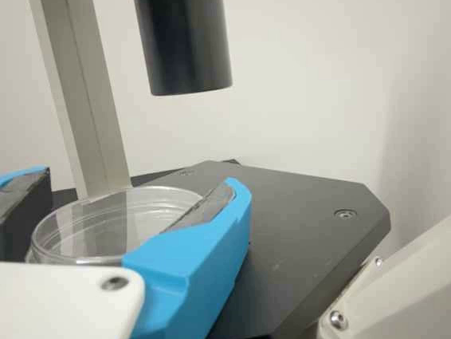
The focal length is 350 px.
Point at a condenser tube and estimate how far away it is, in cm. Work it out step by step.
Pixel: (183, 29)
Edge pixels: (140, 31), (224, 21)
Size in the image = √((224 − 140)² + (31 − 21)²) = 85 px
True size ≈ 4.2 cm
Distance from the camera = focal length × true size / size in the image = 350 × 4.2 / 85 = 17.3 cm
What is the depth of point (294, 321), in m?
0.12
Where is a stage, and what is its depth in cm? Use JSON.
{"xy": [306, 220], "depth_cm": 16.8}
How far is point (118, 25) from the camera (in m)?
0.91
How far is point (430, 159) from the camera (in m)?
0.58
